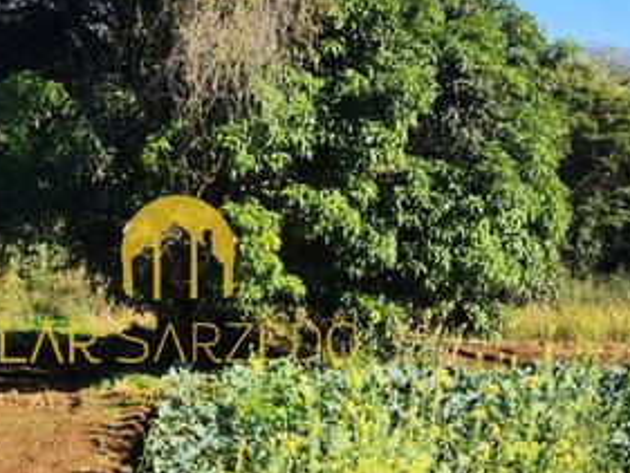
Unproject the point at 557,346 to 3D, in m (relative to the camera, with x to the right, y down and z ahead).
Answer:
(3.42, 1.59, 15.33)

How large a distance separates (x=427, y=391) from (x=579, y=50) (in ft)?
56.3

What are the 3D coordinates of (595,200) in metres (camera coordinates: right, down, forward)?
(5.91, -0.73, 23.19)

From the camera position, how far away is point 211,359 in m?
11.6

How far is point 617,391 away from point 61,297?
14984mm

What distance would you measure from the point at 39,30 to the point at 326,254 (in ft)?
14.7

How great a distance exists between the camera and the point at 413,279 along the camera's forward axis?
36.3 ft

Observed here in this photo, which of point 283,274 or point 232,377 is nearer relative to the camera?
point 232,377

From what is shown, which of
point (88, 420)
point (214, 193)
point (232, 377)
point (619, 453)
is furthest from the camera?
point (214, 193)

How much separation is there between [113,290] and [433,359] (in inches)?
141

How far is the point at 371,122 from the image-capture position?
1040 cm

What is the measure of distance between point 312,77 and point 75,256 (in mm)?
3888

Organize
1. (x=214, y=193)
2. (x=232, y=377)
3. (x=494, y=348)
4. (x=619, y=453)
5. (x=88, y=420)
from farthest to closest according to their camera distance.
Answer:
(x=494, y=348)
(x=214, y=193)
(x=88, y=420)
(x=232, y=377)
(x=619, y=453)

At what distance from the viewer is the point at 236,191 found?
10680 millimetres

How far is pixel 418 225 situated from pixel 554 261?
3627 mm

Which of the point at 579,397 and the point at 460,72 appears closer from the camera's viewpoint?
the point at 579,397

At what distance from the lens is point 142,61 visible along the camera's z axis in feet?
33.8

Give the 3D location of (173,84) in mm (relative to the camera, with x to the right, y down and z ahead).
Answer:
(-1367, -1470, 10020)

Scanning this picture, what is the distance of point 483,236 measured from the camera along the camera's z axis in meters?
10.8

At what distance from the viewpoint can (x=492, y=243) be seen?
1091 cm

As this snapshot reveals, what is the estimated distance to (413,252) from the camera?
10832mm

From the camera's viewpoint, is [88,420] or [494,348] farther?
[494,348]

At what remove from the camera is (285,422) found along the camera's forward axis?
5867 mm
